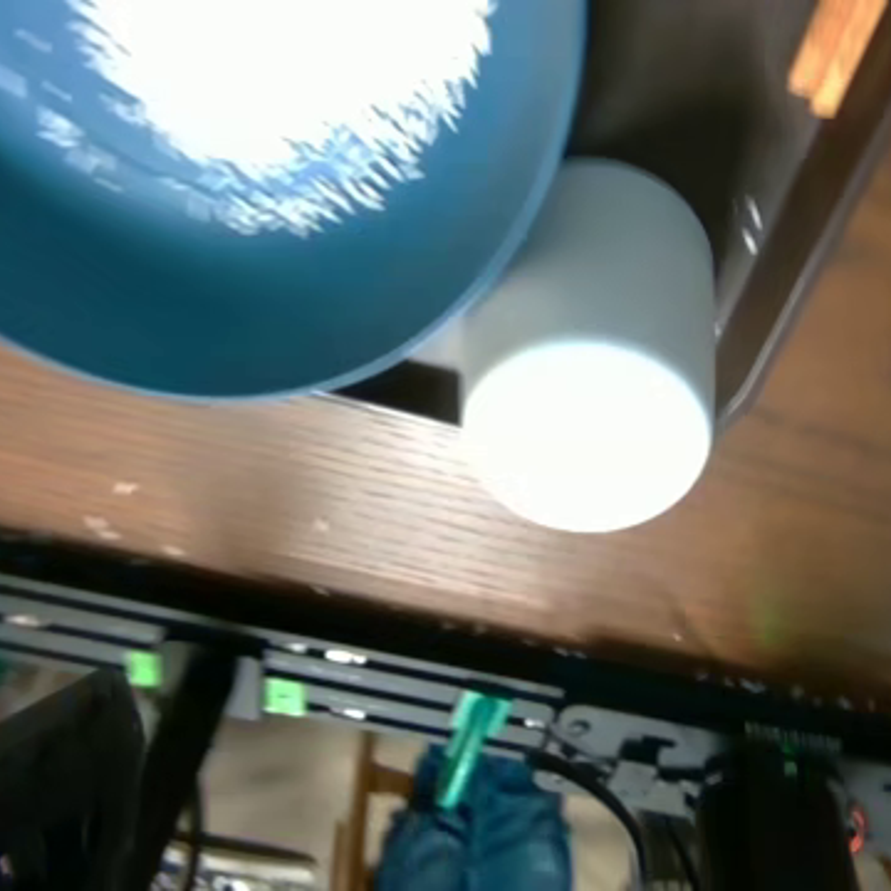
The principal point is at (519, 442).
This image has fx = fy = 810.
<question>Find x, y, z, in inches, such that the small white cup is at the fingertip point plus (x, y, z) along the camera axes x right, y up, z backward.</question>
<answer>(0.6, 2.3, -2.9)</answer>
